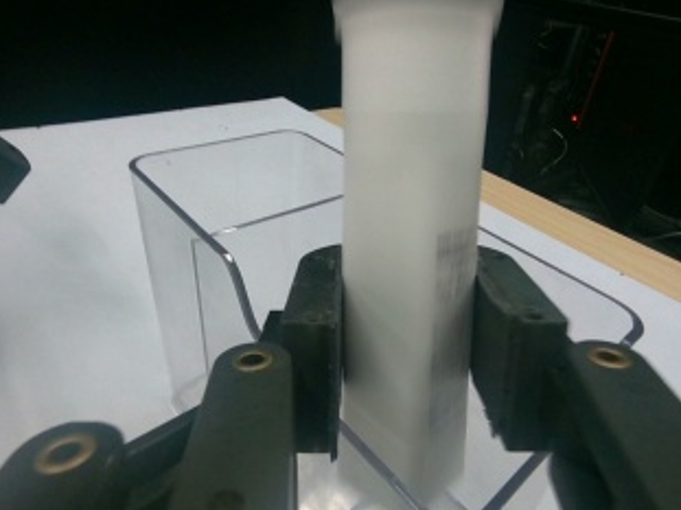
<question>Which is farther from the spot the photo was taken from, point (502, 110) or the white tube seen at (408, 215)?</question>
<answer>Point (502, 110)</answer>
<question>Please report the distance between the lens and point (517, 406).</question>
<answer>77 mm</answer>
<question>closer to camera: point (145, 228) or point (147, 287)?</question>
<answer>Point (145, 228)</answer>
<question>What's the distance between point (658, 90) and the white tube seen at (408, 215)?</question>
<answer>1791 mm</answer>
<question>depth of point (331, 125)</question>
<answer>500 mm</answer>
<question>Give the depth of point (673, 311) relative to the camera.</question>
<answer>269 mm</answer>
